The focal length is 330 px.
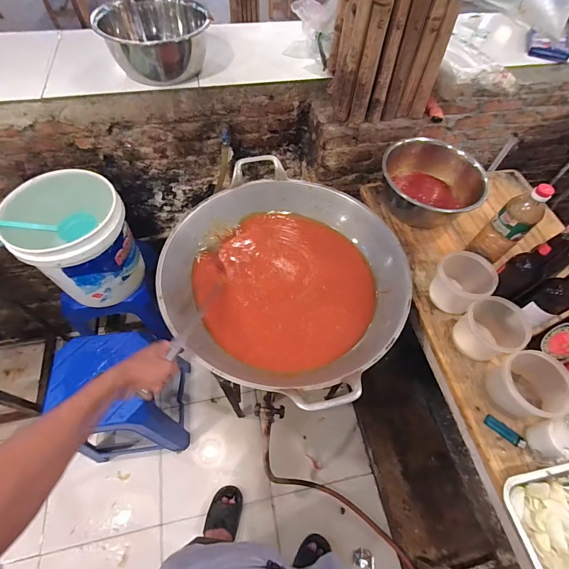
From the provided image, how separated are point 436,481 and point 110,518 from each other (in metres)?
1.199

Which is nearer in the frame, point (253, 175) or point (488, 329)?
point (488, 329)

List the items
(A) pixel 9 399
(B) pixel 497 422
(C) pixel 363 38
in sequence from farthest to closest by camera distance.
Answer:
(A) pixel 9 399, (C) pixel 363 38, (B) pixel 497 422

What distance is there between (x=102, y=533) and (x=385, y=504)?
3.247 feet

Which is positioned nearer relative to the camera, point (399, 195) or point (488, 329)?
point (488, 329)

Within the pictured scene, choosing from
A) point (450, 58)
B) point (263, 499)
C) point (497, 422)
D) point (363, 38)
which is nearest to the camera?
point (497, 422)

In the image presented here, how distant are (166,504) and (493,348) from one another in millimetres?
1195

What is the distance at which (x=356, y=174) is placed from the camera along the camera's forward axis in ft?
3.412

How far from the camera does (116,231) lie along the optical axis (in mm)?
922

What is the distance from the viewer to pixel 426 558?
43.37 inches

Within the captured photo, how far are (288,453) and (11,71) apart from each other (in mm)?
1557

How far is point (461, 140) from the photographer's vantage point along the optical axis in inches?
49.23

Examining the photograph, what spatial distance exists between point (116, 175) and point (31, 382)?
1.034 meters

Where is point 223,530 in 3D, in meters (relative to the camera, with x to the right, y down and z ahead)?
(-0.206, 0.824, 1.103)

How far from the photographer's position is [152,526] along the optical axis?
1.149 metres

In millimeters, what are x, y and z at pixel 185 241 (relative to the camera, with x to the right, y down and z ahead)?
(-251, -110, 830)

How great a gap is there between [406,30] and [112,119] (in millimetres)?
780

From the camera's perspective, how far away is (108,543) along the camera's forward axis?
3.714ft

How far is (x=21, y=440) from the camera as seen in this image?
363 millimetres

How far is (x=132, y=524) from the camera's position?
1156 millimetres

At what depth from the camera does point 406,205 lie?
90.5cm

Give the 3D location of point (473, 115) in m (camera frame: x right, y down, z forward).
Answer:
(0.653, -0.585, 1.138)
